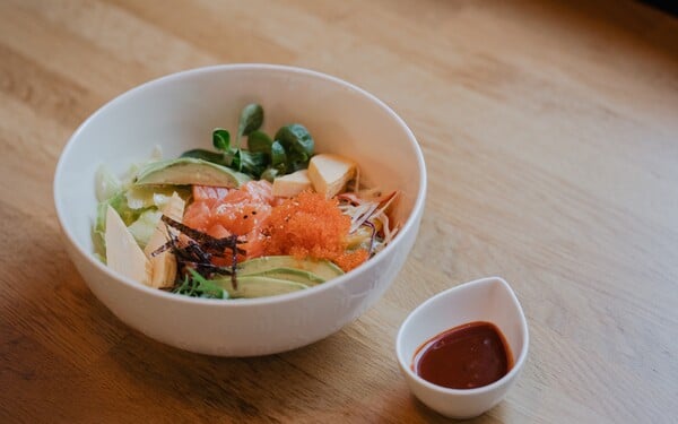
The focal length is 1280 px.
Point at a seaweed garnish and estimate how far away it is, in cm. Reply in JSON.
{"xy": [199, 258], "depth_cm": 60.3}
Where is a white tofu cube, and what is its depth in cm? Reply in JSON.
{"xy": [330, 173], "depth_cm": 66.6}
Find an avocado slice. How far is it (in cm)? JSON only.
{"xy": [190, 173], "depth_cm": 65.7}
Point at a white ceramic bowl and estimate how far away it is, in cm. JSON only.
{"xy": [193, 126], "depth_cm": 70.3}
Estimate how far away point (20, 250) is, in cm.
67.8
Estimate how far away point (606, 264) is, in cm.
67.9
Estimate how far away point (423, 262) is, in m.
0.67
